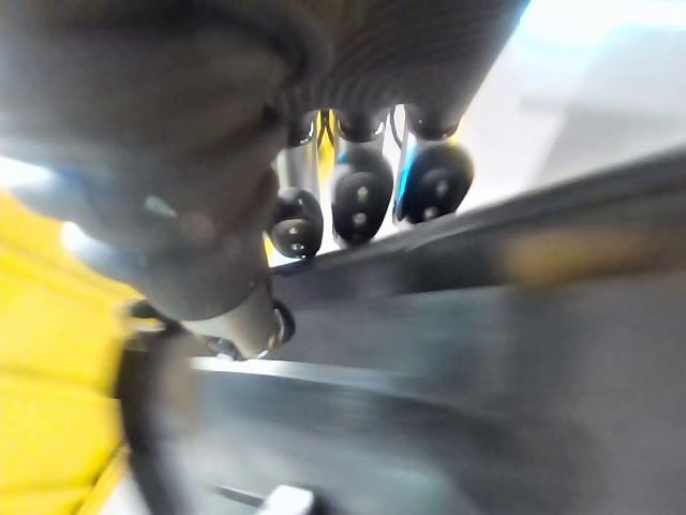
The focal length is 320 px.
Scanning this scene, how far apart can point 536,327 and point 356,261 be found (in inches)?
2.51

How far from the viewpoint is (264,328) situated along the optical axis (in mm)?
105

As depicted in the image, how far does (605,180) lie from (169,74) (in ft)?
0.346

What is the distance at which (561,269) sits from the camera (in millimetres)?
97

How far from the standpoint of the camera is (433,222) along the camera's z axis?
0.103 metres

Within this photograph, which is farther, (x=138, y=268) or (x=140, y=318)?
(x=140, y=318)

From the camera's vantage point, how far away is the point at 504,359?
0.116m

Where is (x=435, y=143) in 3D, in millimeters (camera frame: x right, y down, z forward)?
(30, -37, 94)

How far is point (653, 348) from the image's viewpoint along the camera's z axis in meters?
0.122

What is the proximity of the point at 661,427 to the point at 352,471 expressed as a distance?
0.126m

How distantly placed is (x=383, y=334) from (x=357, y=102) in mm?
84

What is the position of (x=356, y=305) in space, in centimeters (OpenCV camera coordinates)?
(0.9, 1.4, 12.6)

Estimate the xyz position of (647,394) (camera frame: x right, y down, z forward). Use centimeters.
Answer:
(12.4, 4.9, 12.5)

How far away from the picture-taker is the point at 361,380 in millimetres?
135

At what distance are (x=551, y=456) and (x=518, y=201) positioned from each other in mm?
132

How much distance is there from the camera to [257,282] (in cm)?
8.8

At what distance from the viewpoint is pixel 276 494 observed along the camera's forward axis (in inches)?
6.18

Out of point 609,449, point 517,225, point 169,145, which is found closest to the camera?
point 169,145

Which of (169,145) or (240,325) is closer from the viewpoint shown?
(169,145)

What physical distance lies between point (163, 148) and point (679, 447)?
188mm

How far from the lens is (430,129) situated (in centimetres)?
8.7

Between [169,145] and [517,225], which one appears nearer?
[169,145]

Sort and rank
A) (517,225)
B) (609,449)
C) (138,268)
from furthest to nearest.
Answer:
1. (609,449)
2. (517,225)
3. (138,268)
